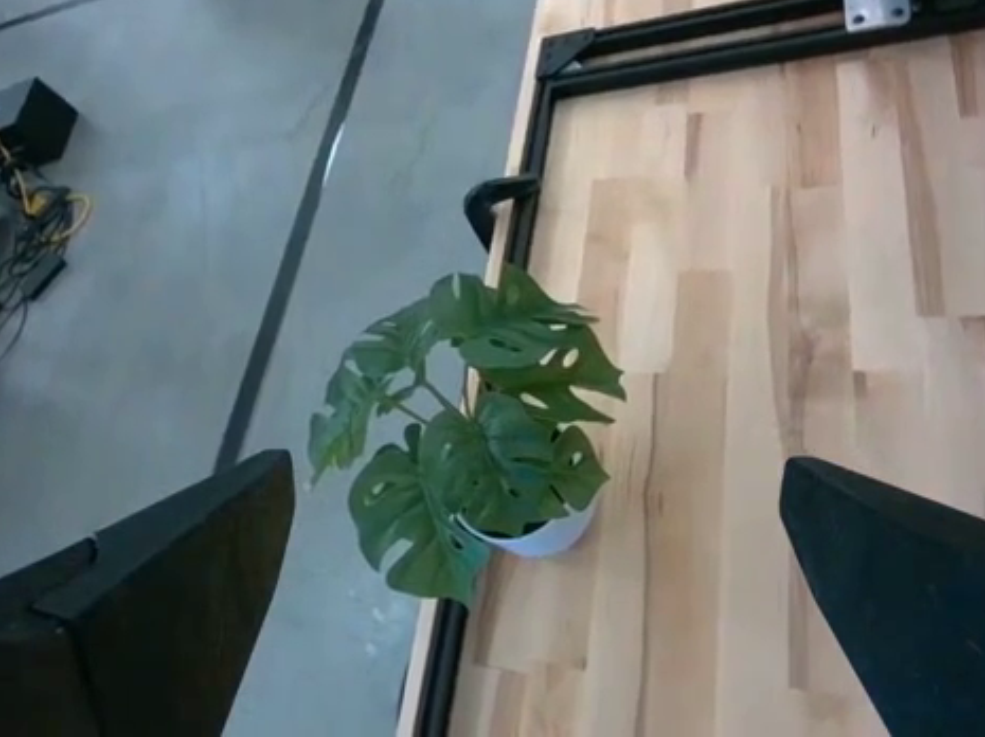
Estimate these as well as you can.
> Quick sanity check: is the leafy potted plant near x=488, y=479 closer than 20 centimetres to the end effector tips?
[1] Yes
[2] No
2
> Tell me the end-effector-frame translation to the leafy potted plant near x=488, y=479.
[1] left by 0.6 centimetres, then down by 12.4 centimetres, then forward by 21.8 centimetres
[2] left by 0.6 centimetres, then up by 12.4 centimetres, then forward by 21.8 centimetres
1
